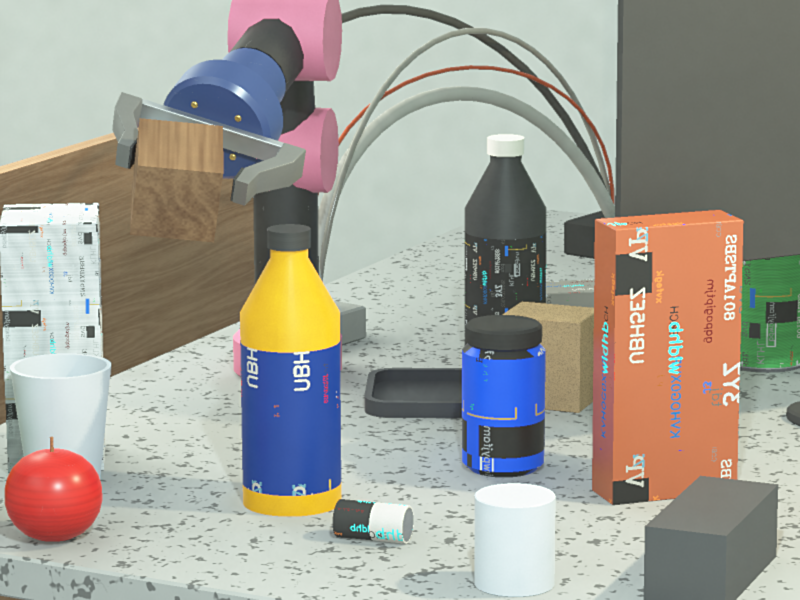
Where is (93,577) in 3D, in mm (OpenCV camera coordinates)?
(-202, 183, 1999)

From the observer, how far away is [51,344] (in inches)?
86.43

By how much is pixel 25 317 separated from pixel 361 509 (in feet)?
1.019

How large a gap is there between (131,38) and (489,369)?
11.844 ft

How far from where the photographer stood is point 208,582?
197.2cm

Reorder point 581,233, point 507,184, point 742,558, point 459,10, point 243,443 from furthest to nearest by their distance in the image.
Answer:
point 459,10 > point 581,233 > point 507,184 > point 243,443 > point 742,558

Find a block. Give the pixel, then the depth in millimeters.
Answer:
(177, 180), 2103 millimeters

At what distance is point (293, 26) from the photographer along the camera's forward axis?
89.74 inches

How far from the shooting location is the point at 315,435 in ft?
6.895

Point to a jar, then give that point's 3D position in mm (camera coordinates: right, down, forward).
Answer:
[503, 396], at (75, 69, 2180)

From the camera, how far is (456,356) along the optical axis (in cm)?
254.7

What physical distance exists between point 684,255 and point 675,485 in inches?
6.56

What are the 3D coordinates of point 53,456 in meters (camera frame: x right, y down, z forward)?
(-0.234, 0.106, 2.042)

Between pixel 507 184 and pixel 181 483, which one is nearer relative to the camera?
pixel 181 483

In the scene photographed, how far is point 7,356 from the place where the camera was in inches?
86.40

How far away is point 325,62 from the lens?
2.288m

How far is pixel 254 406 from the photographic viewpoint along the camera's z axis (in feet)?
6.896

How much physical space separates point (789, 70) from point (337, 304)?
0.557m
